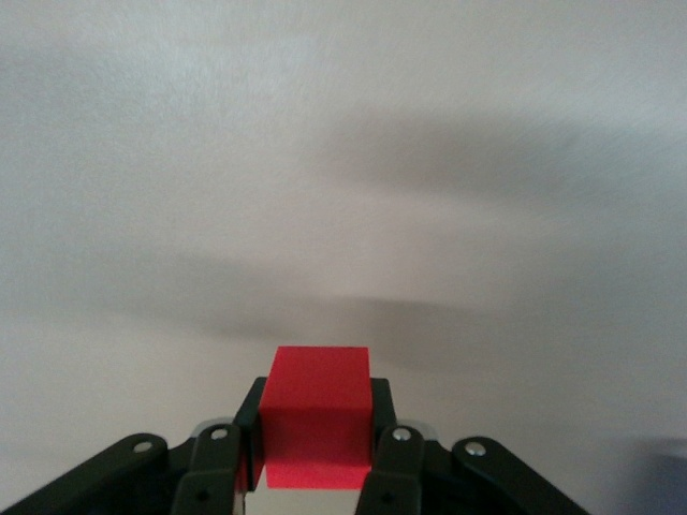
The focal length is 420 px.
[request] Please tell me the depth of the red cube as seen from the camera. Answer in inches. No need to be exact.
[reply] 5 inches
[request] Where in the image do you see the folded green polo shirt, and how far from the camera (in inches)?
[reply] not in this picture
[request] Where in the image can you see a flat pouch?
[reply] not found
